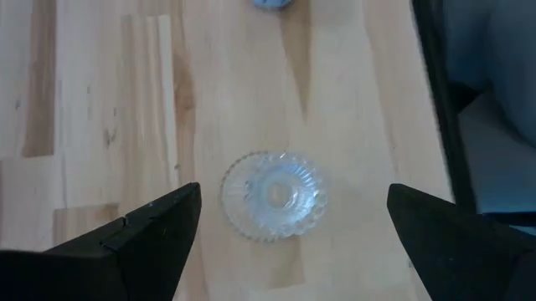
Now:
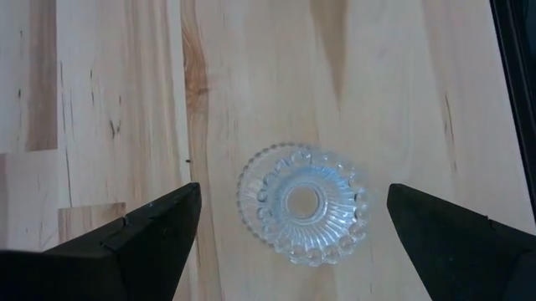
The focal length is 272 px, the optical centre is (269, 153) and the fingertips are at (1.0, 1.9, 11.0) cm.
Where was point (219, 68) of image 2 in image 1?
[204, 87]
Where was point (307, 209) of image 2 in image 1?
[282, 196]
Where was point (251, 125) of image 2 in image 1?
[232, 136]
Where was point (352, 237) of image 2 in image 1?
[313, 215]
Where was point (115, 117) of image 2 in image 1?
[110, 127]
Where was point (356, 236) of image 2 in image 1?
[316, 214]
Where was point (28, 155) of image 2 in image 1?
[25, 161]
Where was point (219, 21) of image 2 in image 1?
[205, 47]
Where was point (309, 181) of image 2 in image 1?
[283, 175]
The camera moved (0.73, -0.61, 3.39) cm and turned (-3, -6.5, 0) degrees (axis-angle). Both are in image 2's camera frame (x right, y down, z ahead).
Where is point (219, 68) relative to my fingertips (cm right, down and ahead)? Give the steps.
In image 1: (204, 87)
Lens distortion: small
Corrected for the turn = (204, 87) rotated by (3, 6.5, 0) degrees = (235, 73)
Shift in x = 235 - 219 = 16 px
Pixels from centre = 235 - 269 = -34 px
Depth = (focal length * move right - pixels from centre * move ahead) / shift = (272 * 0.73 - (-34) * 3.39) / 16 = (198.56 - (-115.26)) / 16 = 313.82 / 16 = 19.6 cm
Right of the camera = (x - centre x) * depth / focal length = (219 - 269) * 19.6 / 272 = -3.6 cm
Down from the camera = (y - centre y) * depth / focal length = (68 - 153) * 19.6 / 272 = -6.1 cm
From the fingertips = (right, down, depth) - fingertips = (-3.6, -6.1, 19.6) - (1.0, 1.9, 11.0) = (-4.6, -8.0, 8.6) cm
Would closing now pinch that exact spot? no
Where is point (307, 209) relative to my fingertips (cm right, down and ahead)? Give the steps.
In image 1: (282, 196)
Lens distortion: small
Corrected for the turn = (282, 196) rotated by (3, 6.5, 0) degrees = (313, 182)
Shift in y = 182 - 209 = -27 px
Pixels from centre = 182 - 153 = 29 px
Depth = (focal length * move down - pixels from centre * move ahead) / shift = (272 * (-0.61) - 29 * 3.39) / (-27) = (-165.92 - 98.31) / (-27) = -264.23 / (-27) = 9.8 cm
Right of the camera = (x - centre x) * depth / focal length = (307 - 269) * 9.8 / 272 = 1.4 cm
Down from the camera = (y - centre y) * depth / focal length = (209 - 153) * 9.8 / 272 = 2.0 cm
From the fingertips = (right, down, depth) - fingertips = (1.4, 2.0, 9.8) - (1.0, 1.9, 11.0) = (0.4, 0.1, -1.2) cm
Would closing now pinch that exact spot? yes
